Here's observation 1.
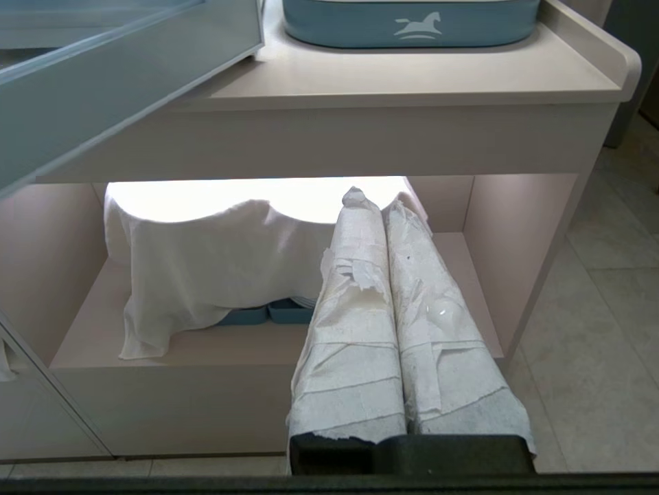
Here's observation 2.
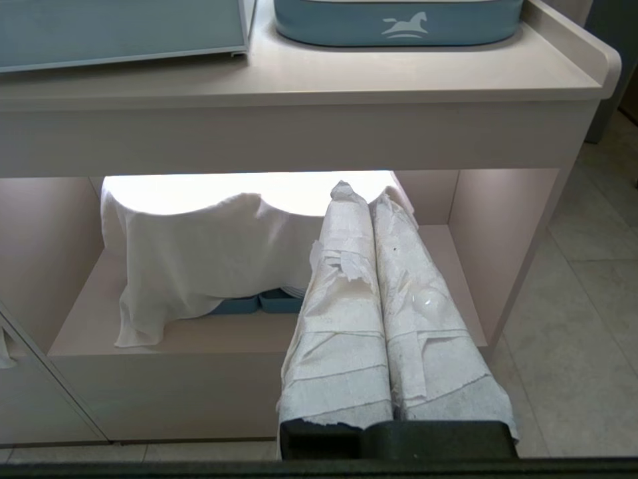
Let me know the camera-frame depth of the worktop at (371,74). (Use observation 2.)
The distance from the camera to the worktop at (371,74) comes out to 496 millimetres.

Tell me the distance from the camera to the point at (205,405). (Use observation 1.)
The camera sees the point at (205,405) at a depth of 908 millimetres.

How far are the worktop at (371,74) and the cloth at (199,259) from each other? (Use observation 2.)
The straight-line distance between the worktop at (371,74) and the cloth at (199,259) is 451 millimetres.

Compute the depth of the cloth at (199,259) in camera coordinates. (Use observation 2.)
The cloth at (199,259) appears at a camera distance of 775 millimetres.

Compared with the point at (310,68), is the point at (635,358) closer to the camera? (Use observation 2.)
no

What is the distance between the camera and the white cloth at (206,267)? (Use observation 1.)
From the lens, the white cloth at (206,267) is about 775 millimetres away.

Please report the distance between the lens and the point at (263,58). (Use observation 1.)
Relative to the camera, the point at (263,58) sits at a depth of 537 millimetres.

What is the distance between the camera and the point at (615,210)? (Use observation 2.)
The distance from the camera to the point at (615,210) is 1660 millimetres.

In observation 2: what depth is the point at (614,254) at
The point at (614,254) lies at roughly 1502 millimetres from the camera.

